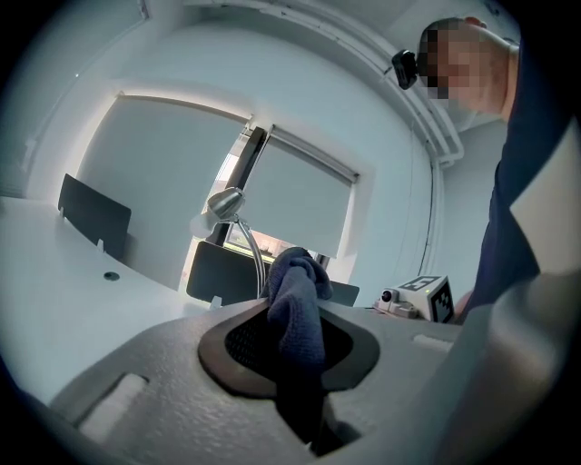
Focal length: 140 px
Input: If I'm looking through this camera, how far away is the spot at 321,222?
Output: Approx. 86.6cm.
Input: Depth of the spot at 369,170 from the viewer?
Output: Approx. 86.6cm.
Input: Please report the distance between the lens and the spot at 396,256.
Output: Approx. 91.0cm.
